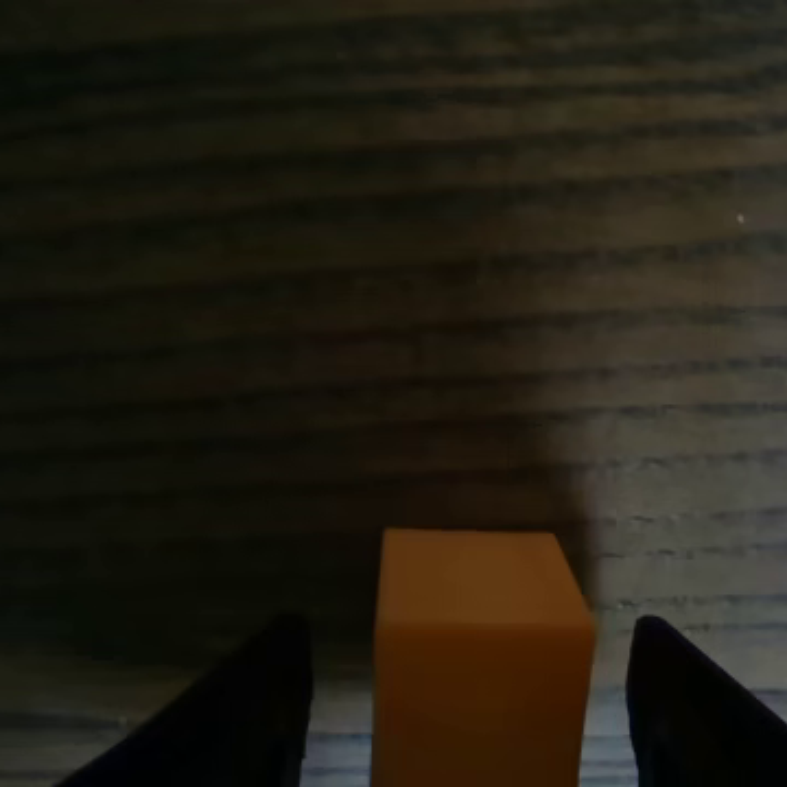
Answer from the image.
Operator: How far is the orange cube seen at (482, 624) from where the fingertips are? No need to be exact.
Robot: 2 cm.
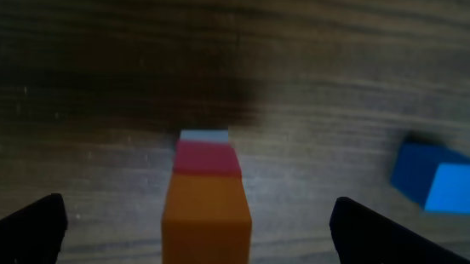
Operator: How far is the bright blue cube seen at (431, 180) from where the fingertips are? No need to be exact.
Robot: 12 cm.
